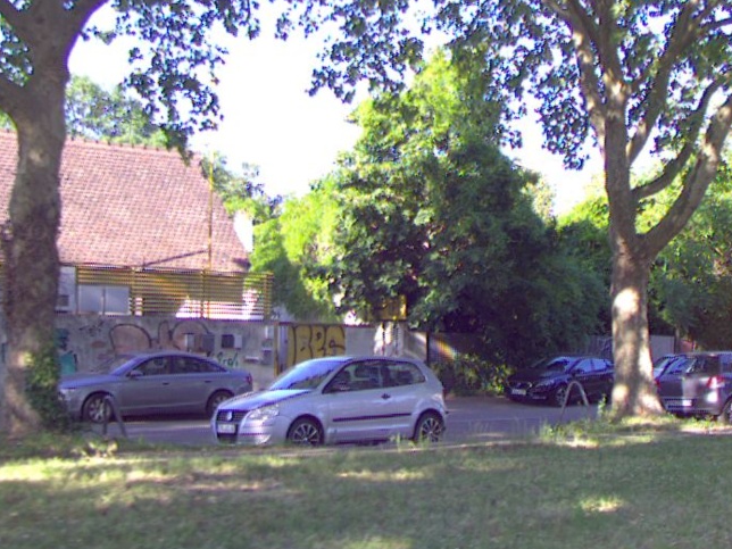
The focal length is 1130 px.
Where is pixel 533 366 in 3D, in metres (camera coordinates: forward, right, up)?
(32.30, 4.77, -2.56)

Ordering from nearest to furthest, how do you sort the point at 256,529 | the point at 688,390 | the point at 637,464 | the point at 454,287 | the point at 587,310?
1. the point at 256,529
2. the point at 637,464
3. the point at 688,390
4. the point at 454,287
5. the point at 587,310

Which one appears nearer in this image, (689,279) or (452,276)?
(452,276)

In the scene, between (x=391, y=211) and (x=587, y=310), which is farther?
(x=587, y=310)

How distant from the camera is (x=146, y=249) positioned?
2962 cm

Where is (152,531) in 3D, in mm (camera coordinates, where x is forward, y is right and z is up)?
(7228, -1393, -1611)

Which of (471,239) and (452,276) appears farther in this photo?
(471,239)

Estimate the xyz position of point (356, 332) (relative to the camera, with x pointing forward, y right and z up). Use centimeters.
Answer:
(3191, -28, -159)

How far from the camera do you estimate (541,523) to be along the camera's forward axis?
26.1 feet

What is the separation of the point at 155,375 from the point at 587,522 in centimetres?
1657

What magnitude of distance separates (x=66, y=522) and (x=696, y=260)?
34.1m

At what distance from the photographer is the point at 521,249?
32506 mm

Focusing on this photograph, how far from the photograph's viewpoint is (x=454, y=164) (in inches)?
1274

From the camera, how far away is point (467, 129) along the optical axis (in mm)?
32222

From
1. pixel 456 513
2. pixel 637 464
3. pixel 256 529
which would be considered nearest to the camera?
pixel 256 529

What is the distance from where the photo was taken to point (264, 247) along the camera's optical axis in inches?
1474

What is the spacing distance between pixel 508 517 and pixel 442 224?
28141 millimetres

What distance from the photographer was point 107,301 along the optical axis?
2690cm

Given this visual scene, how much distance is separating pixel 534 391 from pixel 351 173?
7765mm

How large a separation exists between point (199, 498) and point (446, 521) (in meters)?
1.85

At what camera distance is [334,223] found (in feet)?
113

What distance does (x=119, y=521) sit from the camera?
7448 millimetres

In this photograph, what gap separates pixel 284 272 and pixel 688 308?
45.9 feet
